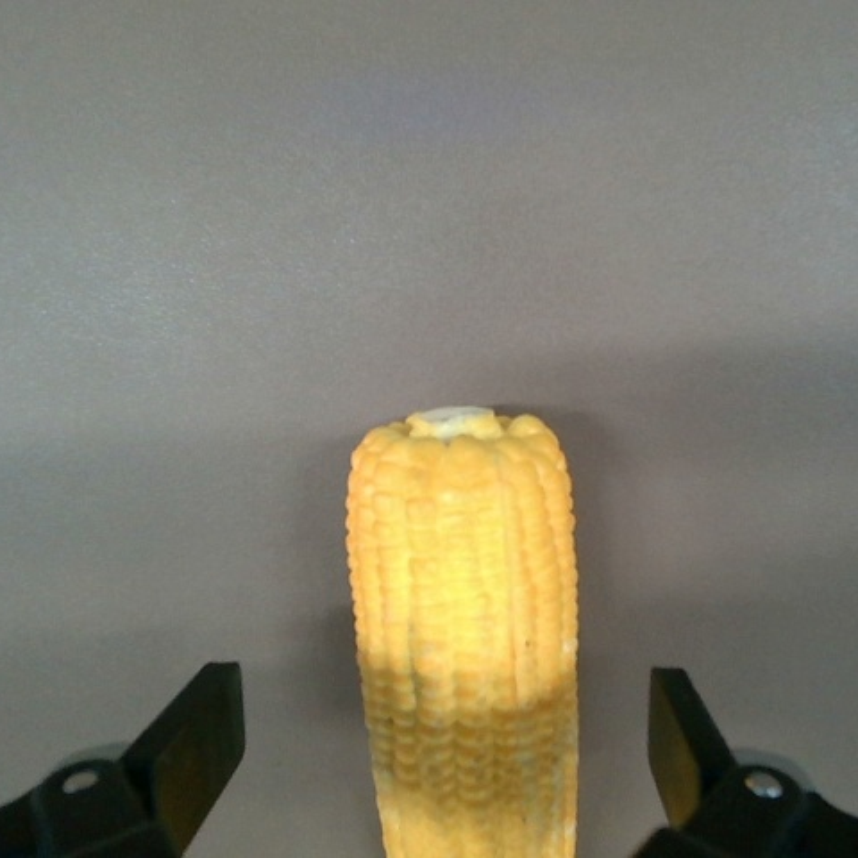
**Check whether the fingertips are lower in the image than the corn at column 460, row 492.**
yes

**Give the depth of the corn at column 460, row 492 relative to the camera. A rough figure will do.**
140 millimetres

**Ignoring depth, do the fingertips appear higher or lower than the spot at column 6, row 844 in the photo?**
higher

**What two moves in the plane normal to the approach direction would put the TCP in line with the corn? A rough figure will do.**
right 3 millimetres / up 50 millimetres

